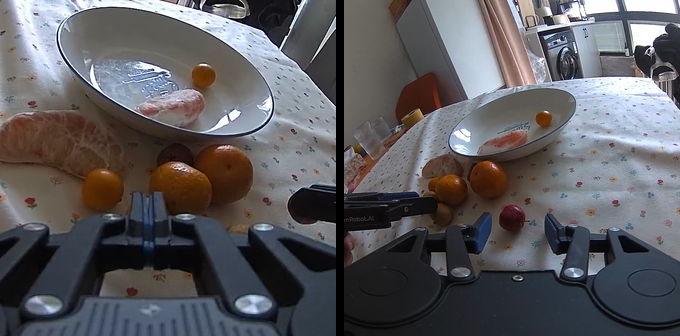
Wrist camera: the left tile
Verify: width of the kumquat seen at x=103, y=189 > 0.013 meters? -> yes
